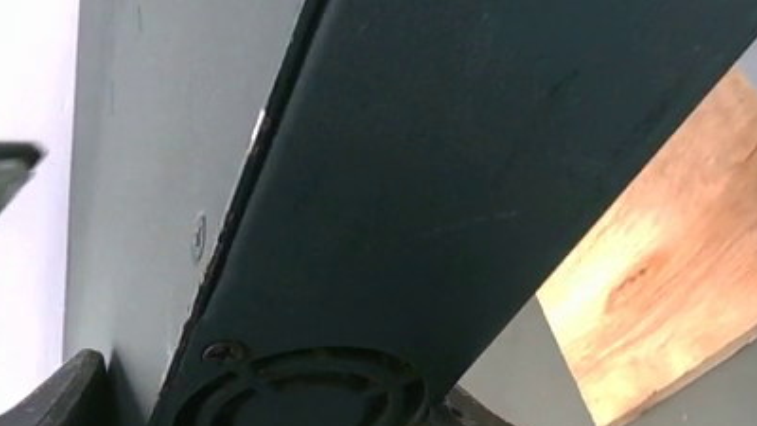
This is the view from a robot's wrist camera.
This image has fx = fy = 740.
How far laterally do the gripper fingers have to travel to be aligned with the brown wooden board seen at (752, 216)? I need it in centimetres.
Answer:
22.4 cm to the right.
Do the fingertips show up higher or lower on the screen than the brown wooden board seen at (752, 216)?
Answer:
Lower.
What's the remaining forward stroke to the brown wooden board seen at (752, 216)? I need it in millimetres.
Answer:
153 mm.
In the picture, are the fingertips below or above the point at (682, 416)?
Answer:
Above.
